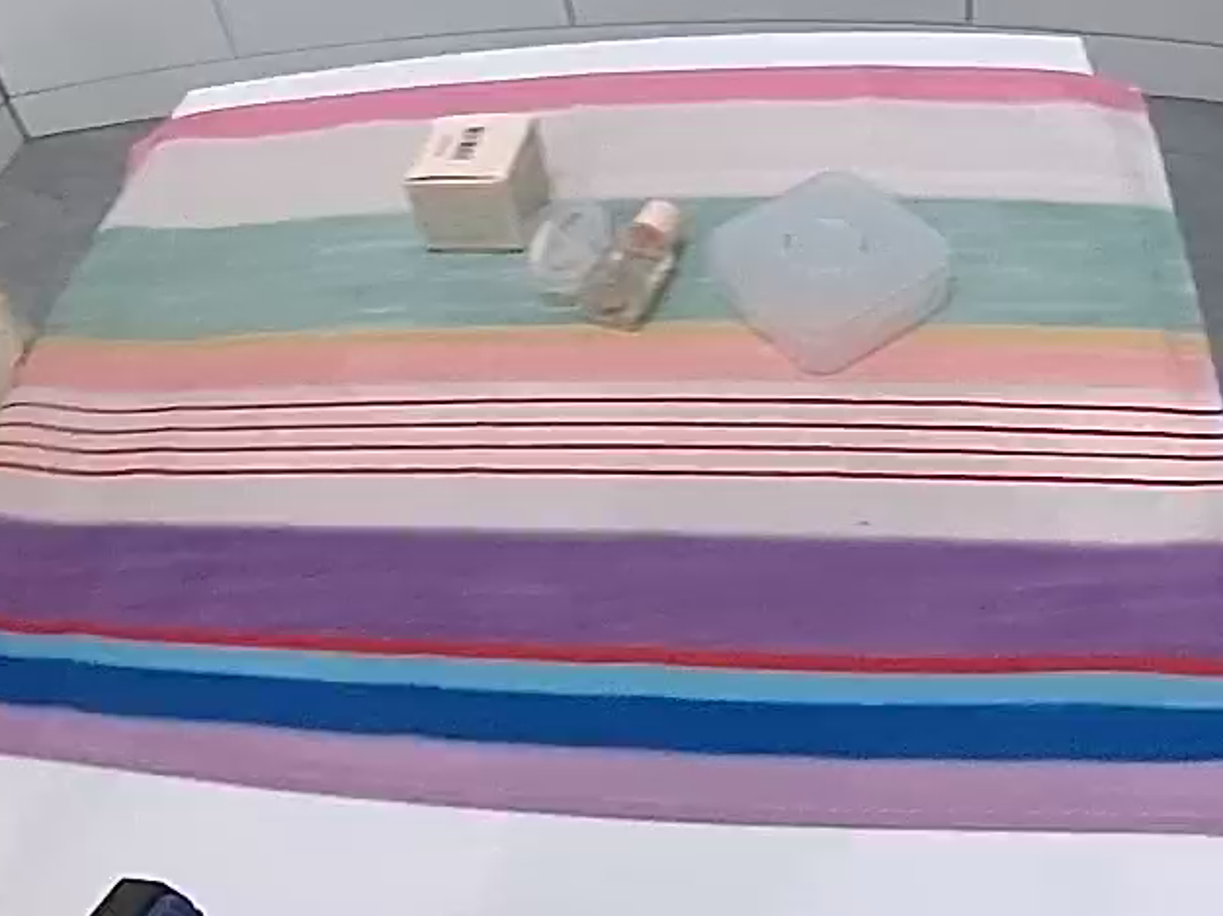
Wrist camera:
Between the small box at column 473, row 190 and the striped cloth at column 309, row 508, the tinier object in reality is the small box.
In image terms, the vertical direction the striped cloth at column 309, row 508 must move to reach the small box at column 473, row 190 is up.
